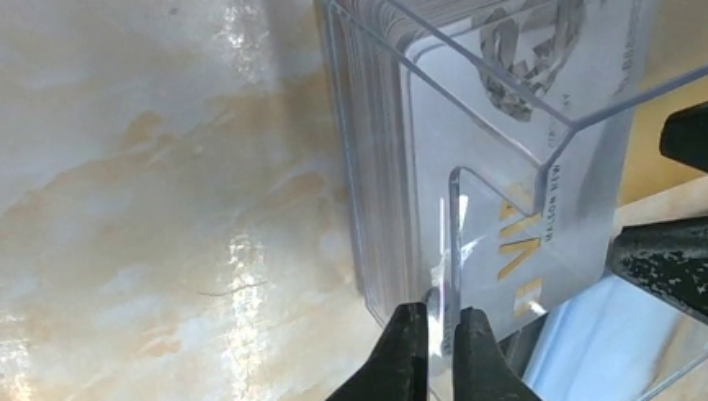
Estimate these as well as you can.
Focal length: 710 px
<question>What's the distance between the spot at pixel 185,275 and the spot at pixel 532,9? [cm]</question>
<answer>8.6 cm.</answer>
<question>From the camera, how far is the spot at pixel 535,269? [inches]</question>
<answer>6.3 in.</answer>
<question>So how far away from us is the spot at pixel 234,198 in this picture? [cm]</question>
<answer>14.6 cm.</answer>
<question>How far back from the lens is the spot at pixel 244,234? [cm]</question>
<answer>15.2 cm.</answer>
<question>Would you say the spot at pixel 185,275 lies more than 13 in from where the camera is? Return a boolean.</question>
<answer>False</answer>
